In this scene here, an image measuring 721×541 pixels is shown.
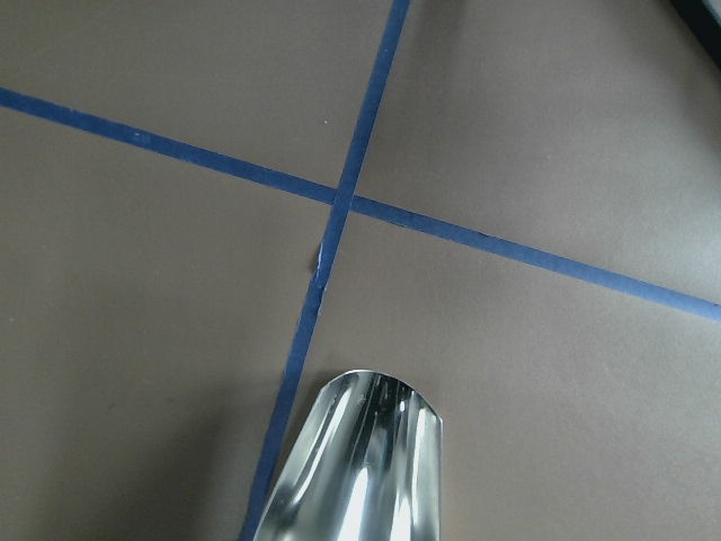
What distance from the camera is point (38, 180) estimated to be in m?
0.294

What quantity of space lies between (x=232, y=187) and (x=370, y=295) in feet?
0.338

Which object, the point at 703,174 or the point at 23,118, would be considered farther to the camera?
the point at 703,174

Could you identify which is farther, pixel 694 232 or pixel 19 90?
pixel 694 232

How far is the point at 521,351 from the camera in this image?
1.052 ft

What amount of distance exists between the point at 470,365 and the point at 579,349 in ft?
0.232

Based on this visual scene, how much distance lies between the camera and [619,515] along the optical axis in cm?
32.4

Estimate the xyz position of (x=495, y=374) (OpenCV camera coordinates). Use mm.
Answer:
(81, 65, 318)

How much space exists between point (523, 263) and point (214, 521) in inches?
9.35

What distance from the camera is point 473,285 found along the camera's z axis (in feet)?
1.045

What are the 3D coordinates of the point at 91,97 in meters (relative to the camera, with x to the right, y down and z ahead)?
(-0.155, -0.098, 0.298)

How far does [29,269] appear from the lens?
0.292m

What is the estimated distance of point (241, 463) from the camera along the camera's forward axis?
0.300m

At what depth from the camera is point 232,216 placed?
0.305 m

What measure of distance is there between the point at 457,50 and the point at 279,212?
149mm

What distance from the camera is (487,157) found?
322 millimetres

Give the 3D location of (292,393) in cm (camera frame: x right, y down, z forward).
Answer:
(-4.1, 7.3, 30.5)

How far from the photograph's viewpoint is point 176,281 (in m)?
0.300

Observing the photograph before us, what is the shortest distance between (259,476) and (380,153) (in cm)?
20.3

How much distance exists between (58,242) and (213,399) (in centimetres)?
12.5

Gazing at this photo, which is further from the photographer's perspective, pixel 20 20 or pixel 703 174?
pixel 703 174
